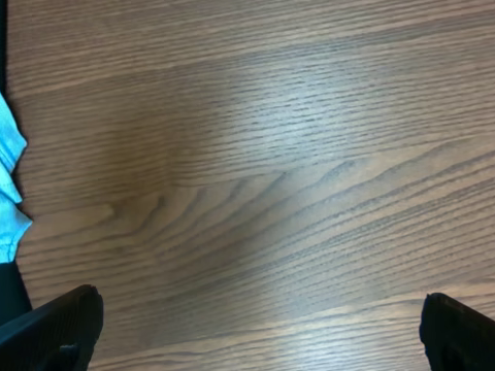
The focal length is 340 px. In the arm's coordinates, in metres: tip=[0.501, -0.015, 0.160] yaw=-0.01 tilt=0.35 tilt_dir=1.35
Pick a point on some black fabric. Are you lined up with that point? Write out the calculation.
Black fabric: at (2, 304)
Going straight down, the gripper lands at: (246, 205)
Offset right in the picture ≈ -0.182 m
Offset up in the picture ≈ -0.074 m
Picture right, in the arm's axes = (cos(yaw), sin(yaw)) = (cos(-0.01), sin(-0.01)) = (1.000, -0.010)
Picture up, in the arm's axes = (-sin(yaw), cos(yaw)) = (0.010, 1.000)
Move = offset right × picture right + offset up × picture up = -0.182 × (1.000, -0.010) + (-0.074) × (0.010, 1.000) = (-0.183, -0.072) m
Target = tip + move = (0.501, -0.015) + (-0.183, -0.072) = (0.318, -0.087) m
Length of the move = √((-0.183)² + (-0.072)²) = 0.197 m
Lined up (within 0.02 m)? 0.197 ≥ 0.02, so no
